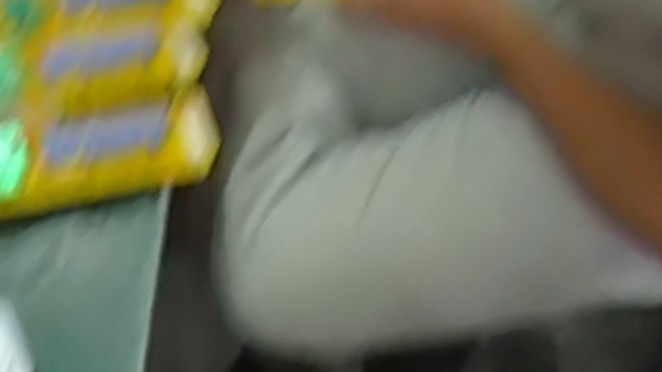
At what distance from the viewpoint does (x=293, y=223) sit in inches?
27.88

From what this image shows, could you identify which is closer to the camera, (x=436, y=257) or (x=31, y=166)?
(x=31, y=166)

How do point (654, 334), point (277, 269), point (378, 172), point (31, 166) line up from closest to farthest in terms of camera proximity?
point (31, 166), point (378, 172), point (277, 269), point (654, 334)

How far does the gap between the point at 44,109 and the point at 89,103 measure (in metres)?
0.024

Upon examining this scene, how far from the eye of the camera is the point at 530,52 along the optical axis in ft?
2.230

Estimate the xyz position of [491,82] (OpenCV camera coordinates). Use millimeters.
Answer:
(115, -74, 728)

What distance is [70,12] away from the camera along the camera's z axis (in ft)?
1.873

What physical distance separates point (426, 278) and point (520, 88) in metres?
0.148

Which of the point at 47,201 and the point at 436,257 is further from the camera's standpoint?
the point at 436,257

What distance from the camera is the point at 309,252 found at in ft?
2.353

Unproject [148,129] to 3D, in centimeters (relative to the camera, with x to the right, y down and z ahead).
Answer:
(-9.8, -3.1, 53.7)

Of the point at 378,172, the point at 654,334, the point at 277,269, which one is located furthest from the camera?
the point at 654,334

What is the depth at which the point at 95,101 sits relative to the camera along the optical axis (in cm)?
53.8

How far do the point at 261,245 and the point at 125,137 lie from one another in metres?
0.215

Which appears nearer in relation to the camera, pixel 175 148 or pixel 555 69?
pixel 175 148

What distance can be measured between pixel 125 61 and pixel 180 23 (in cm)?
4.4

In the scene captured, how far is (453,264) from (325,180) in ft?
0.342

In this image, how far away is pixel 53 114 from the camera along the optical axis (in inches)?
20.76

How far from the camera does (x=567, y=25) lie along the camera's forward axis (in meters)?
0.770

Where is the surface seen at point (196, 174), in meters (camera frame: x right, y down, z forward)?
(-0.072, -0.006, 0.537)

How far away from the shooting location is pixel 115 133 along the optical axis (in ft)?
1.745

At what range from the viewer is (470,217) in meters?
0.672

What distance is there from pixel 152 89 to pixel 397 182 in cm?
18.6
